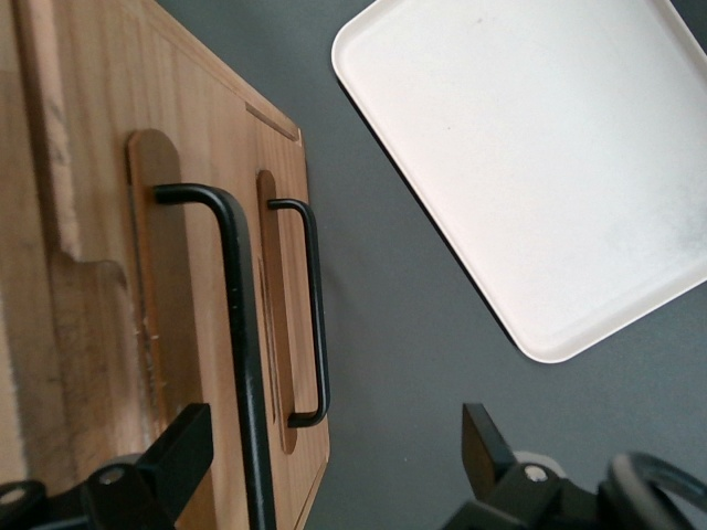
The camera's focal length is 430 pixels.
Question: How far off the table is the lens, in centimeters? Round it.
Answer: The camera is at 42 cm.

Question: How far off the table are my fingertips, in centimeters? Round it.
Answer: I'd estimate 28 cm.

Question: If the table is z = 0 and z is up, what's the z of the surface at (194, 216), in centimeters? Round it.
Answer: It's 25 cm up.

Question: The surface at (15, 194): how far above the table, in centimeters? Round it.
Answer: It's 32 cm up.

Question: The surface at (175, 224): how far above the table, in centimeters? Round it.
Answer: It's 26 cm up.

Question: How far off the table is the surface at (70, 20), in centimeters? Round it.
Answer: It's 30 cm up.

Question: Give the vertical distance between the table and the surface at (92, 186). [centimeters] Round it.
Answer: It's 30 cm up.

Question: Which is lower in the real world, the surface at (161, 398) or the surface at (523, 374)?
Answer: It's the surface at (523, 374).

